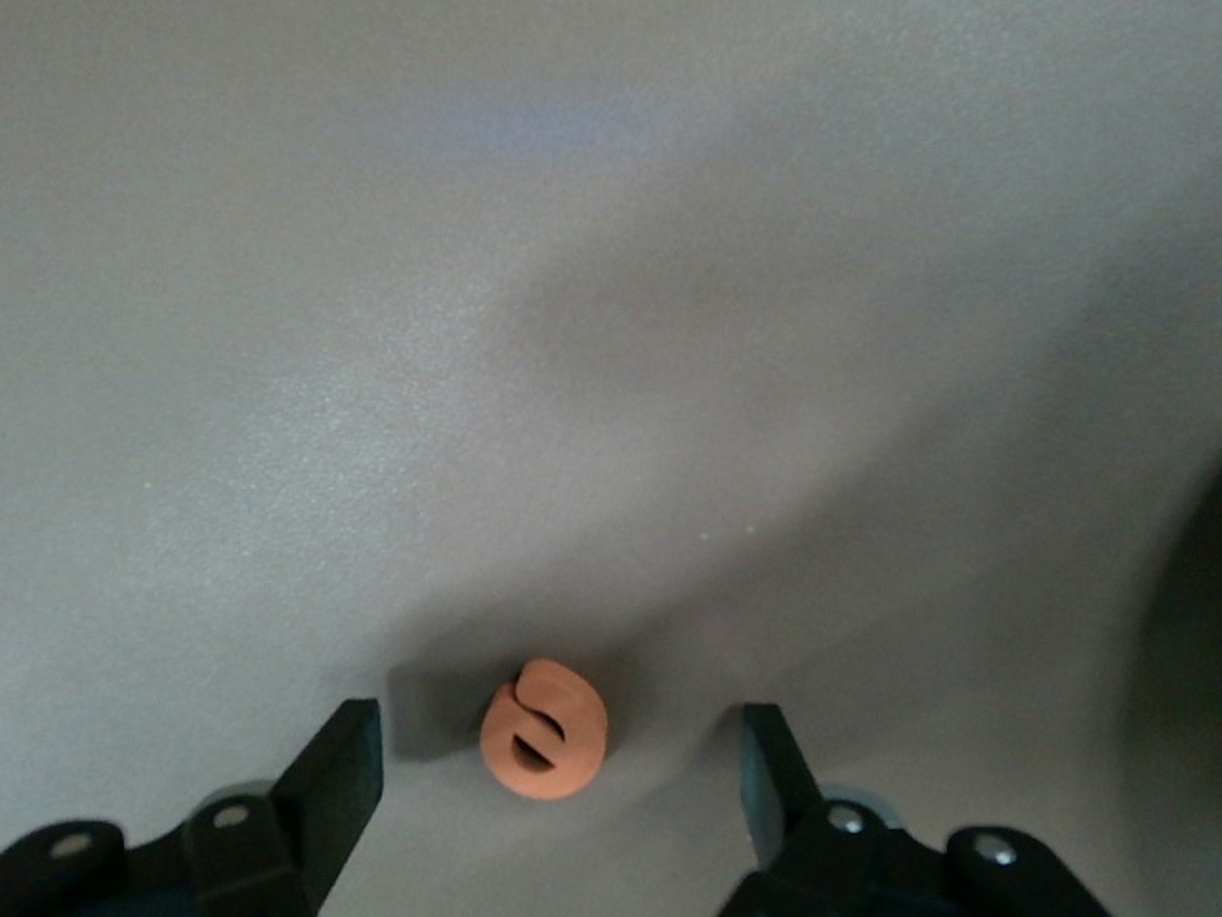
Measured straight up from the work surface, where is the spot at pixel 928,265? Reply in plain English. It's 0.0 cm up.
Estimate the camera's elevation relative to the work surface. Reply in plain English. The camera is at 14.4 cm.
